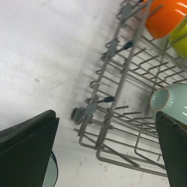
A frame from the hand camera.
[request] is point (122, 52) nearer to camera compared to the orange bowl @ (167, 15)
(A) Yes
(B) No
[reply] B
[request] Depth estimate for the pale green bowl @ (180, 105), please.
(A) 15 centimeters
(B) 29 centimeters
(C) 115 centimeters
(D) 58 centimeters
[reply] B
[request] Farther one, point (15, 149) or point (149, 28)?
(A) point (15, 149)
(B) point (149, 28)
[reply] B
